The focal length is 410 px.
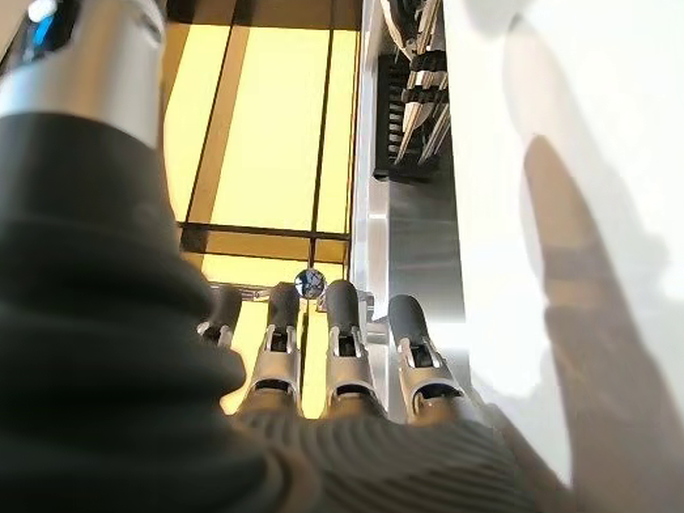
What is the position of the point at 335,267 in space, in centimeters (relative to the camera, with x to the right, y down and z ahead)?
(-1.1, 1.8, 67.7)

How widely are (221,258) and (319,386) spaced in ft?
0.862

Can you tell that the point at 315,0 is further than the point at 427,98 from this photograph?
Yes

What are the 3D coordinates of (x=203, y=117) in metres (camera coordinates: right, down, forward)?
(-0.281, -0.283, 0.781)

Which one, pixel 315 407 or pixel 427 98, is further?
pixel 315 407

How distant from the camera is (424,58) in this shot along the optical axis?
382 mm

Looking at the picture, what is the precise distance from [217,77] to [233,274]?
0.442 m

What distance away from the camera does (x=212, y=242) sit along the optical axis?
0.686 m

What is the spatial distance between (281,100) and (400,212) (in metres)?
0.410

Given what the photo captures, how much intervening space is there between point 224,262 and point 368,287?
0.277m

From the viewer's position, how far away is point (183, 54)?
83.6 cm

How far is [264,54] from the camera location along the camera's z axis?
0.849 m

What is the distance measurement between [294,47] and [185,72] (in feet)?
0.811

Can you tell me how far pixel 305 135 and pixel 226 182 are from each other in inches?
7.18

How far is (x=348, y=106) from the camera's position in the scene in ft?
2.636

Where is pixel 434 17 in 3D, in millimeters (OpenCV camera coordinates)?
(82, -212, 356)

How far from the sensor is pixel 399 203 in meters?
0.573

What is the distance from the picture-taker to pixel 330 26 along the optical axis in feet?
2.935

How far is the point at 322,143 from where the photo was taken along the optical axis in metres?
0.770

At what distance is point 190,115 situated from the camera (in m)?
0.778
